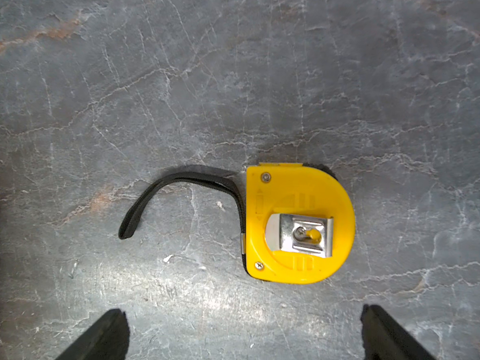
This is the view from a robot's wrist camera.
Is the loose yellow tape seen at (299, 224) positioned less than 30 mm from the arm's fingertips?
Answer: no
